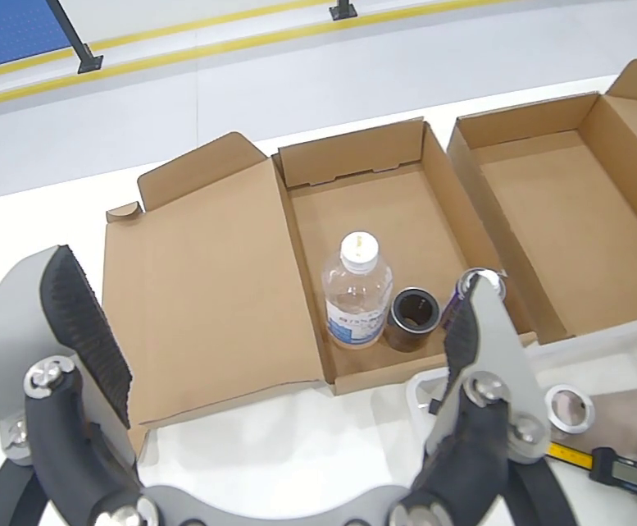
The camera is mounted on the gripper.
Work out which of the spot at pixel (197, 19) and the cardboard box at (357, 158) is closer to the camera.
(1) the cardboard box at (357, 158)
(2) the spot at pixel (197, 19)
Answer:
1
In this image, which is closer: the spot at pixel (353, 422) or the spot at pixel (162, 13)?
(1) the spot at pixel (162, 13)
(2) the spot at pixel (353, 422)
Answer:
2
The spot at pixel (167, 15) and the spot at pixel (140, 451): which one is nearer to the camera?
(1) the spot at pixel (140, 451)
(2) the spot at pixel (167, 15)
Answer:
1
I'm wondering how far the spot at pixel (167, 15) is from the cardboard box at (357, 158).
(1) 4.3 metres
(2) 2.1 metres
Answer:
2
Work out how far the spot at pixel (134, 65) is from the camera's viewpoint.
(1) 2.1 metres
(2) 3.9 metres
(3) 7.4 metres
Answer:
1
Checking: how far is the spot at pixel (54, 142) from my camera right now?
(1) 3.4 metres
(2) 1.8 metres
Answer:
2
